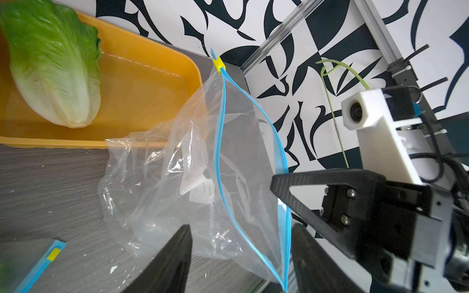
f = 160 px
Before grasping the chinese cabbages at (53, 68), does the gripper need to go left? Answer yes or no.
Yes.
